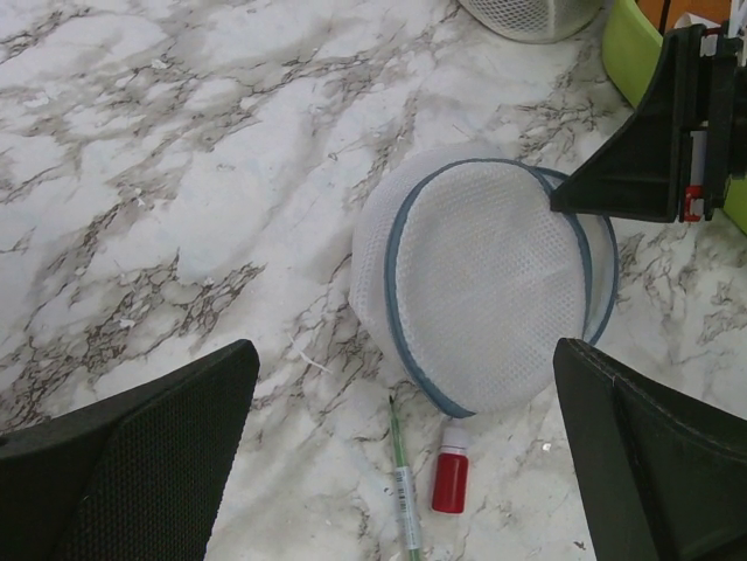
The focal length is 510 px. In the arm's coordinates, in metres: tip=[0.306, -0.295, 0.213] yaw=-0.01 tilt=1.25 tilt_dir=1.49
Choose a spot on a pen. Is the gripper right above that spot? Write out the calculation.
Pen: at (405, 478)
Going straight down, the gripper lands at: (353, 423)
Gap right in the image ≈ 0.033 m
Gap up in the image ≈ -0.034 m
Image right, in the arm's axes = (cos(yaw), sin(yaw)) = (cos(-0.01), sin(-0.01)) = (1.000, -0.010)
Image up, in the arm's axes = (-sin(yaw), cos(yaw)) = (0.010, 1.000)
Move = gap right × image right + gap up × image up = 0.033 × (1.000, -0.010) + (-0.034) × (0.010, 1.000) = (0.033, -0.034) m
Target = tip + move = (0.306, -0.295) + (0.033, -0.034) = (0.339, -0.329) m
Length of the move = √(0.033² + (-0.034)²) = 0.047 m
Lined up (within 0.02 m)? 0.047 ≥ 0.02, so no
